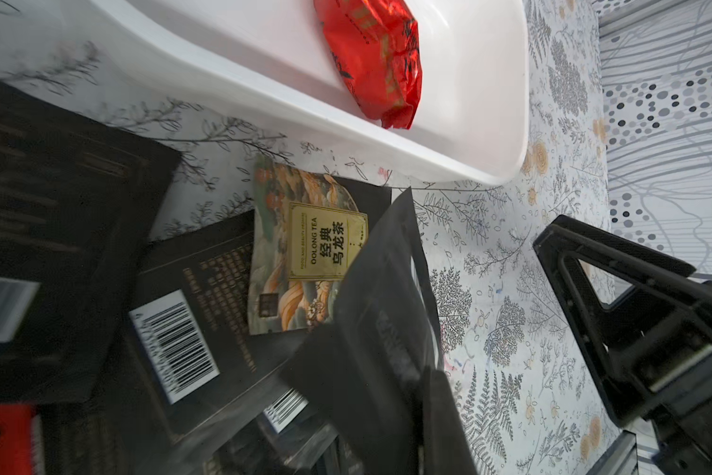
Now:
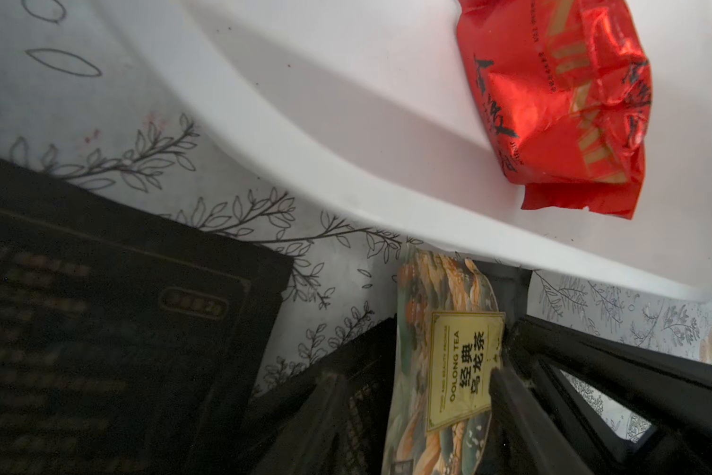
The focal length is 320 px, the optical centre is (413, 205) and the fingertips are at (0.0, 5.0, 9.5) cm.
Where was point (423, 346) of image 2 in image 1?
[282, 223]
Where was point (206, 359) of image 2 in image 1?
[114, 199]
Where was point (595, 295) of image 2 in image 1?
[460, 214]
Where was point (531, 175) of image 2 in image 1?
[365, 106]
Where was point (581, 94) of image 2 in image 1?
[384, 45]
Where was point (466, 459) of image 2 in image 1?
[331, 306]
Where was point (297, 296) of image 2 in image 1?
[187, 180]
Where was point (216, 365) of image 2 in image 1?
[121, 204]
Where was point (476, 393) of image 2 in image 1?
[339, 264]
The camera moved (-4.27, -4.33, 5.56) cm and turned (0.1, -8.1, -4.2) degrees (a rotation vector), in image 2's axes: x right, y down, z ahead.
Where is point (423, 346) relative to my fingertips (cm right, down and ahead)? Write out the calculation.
Match in image 1: (282, 223)
Lens distortion: small
With the camera's turn undone = (282, 223) rotated by (-0.1, 8.1, 4.2) degrees = (331, 215)
Disparity in y = 215 - 346 = -131 px
Pixels from centre = 215 - 205 = 10 px
Depth = (focal length × move down - pixels from centre × move ahead) / disparity = (320 × (-4.33) - 10 × 5.56) / (-131) = (-1385.6 - 55.6) / (-131) = -1441.2 / (-131) = 11.0 cm
Right of the camera ≈ 0.4 cm
Down from the camera ≈ 4.6 cm
From the fingertips = (right, down, depth) - fingertips = (0.4, 4.6, 11.0) - (0.0, 5.0, 9.5) = (0.4, -0.4, 1.5) cm
Between the fingers? no
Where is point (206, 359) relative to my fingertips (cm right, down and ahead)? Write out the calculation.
Match in image 1: (114, 199)
Lens distortion: small
With the camera's turn undone = (114, 199) rotated by (-0.1, 8.1, 4.2) degrees = (190, 182)
Disparity in y = 182 - 359 = -177 px
Pixels from centre = 182 - 205 = -23 px
Depth = (focal length × move down - pixels from centre × move ahead) / disparity = (320 × (-4.33) - (-23) × 5.56) / (-177) = (-1385.6 - (-127.88)) / (-177) = -1257.72 / (-177) = 7.1 cm
Right of the camera ≈ -4.6 cm
Down from the camera ≈ 3.2 cm
From the fingertips = (right, down, depth) - fingertips = (-4.6, 3.2, 7.1) - (0.0, 5.0, 9.5) = (-4.6, -1.8, -2.4) cm
Between the fingers? no
